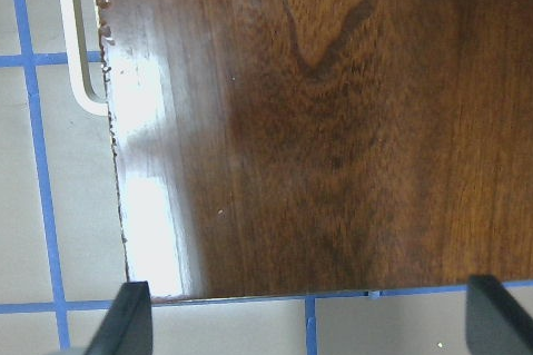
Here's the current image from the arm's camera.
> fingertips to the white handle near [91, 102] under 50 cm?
Yes.
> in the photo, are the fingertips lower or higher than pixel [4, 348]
Higher.
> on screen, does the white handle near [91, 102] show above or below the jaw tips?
Above.
